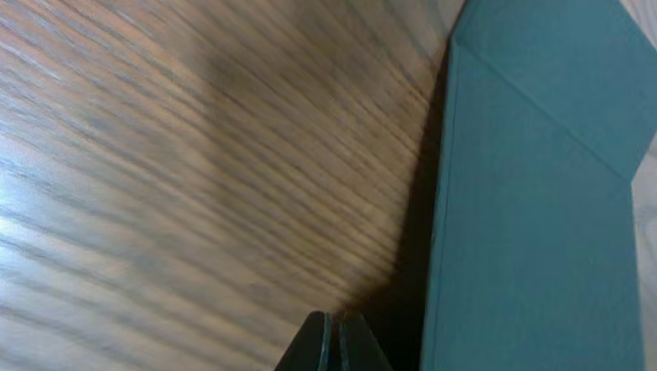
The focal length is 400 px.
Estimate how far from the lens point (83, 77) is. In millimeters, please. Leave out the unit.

125

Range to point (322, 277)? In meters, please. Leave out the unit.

0.187

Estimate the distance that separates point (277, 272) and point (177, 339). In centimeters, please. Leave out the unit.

4.8

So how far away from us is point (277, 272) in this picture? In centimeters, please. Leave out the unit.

17.5

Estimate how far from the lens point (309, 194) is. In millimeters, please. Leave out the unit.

172

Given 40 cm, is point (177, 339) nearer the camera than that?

Yes.

